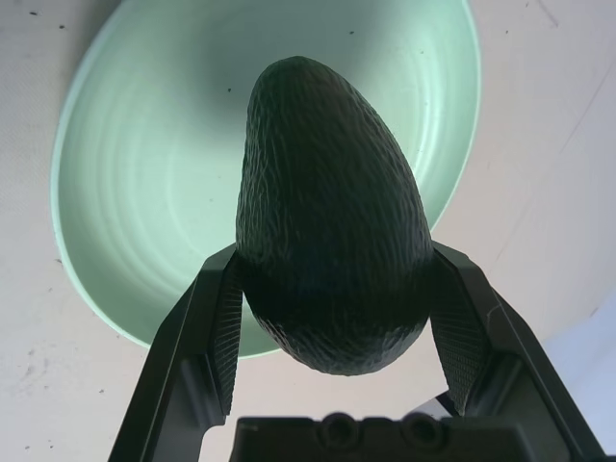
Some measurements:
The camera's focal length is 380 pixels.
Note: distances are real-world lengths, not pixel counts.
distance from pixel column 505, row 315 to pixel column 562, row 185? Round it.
29 cm

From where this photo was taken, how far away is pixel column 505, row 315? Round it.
9 cm

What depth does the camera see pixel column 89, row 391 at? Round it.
20 cm

